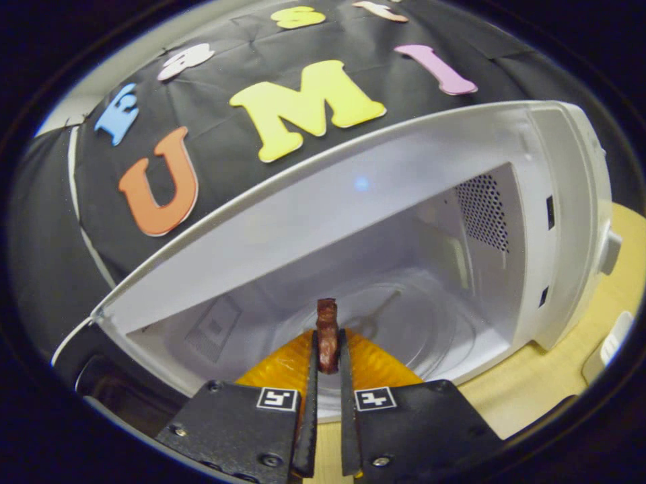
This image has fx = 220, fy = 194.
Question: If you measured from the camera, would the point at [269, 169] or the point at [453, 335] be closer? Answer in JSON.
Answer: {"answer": "point at [453, 335]"}

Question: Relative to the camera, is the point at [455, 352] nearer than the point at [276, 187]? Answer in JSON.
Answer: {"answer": false}

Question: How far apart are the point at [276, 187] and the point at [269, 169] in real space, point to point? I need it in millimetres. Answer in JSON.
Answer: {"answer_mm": 489}

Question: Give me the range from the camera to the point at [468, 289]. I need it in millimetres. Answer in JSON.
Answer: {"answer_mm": 178}

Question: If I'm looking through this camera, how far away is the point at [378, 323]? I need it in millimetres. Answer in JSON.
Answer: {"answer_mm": 255}

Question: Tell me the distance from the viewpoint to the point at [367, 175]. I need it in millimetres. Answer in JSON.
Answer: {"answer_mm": 67}

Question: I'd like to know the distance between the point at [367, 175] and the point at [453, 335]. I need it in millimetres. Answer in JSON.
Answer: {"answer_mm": 215}

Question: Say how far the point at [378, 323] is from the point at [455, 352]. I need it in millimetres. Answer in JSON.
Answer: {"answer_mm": 115}

